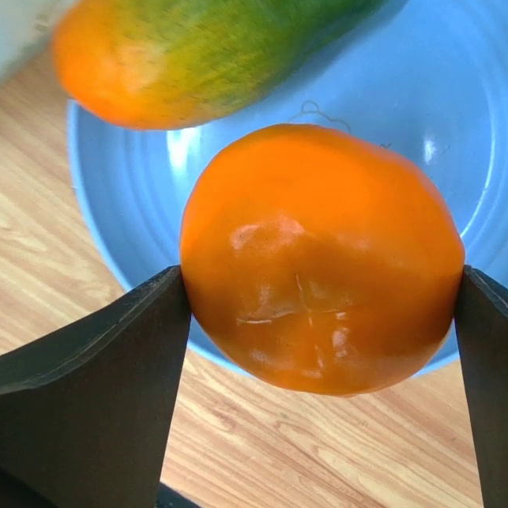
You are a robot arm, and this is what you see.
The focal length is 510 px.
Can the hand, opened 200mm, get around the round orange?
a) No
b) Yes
b)
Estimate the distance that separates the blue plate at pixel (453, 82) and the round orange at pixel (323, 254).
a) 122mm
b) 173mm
a)
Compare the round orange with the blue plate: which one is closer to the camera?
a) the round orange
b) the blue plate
a)
